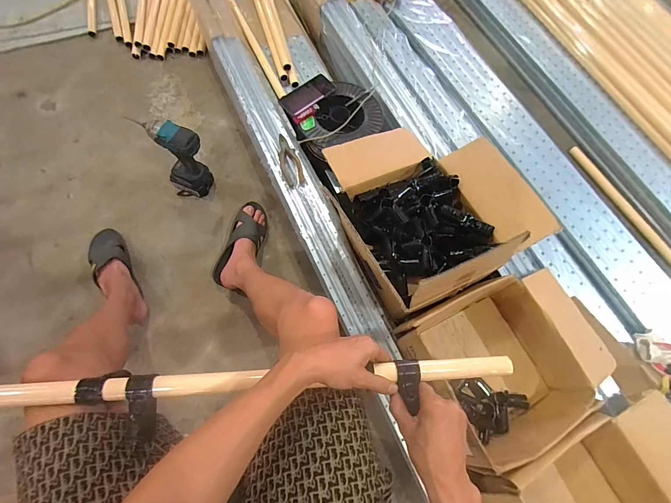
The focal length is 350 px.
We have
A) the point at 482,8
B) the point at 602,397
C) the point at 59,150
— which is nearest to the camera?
the point at 602,397

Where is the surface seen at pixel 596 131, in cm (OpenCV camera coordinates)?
(86.0, -39.7, 113.8)

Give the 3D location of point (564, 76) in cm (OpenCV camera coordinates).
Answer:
(80.4, -61.7, 121.7)

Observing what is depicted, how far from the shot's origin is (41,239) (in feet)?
3.089

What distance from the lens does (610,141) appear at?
44.07 inches

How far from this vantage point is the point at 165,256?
0.979 metres

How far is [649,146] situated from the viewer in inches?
43.67

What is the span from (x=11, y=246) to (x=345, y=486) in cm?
104.2

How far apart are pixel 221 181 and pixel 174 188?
13.6cm

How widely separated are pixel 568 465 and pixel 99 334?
3.377 ft

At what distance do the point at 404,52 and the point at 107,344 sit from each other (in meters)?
1.246

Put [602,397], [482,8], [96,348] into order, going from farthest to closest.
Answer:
[482,8]
[602,397]
[96,348]

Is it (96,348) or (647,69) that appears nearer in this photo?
(96,348)

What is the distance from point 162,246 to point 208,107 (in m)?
0.527

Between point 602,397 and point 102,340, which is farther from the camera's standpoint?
point 602,397

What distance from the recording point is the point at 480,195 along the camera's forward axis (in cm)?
83.3

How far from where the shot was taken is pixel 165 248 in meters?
0.991

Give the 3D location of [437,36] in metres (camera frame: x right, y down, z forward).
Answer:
(0.369, -0.779, 1.251)

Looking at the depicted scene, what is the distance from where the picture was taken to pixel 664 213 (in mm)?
1027

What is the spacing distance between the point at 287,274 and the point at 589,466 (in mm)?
849

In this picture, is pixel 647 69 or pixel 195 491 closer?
pixel 195 491

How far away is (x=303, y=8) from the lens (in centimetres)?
129.1

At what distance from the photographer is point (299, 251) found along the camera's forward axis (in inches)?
39.04
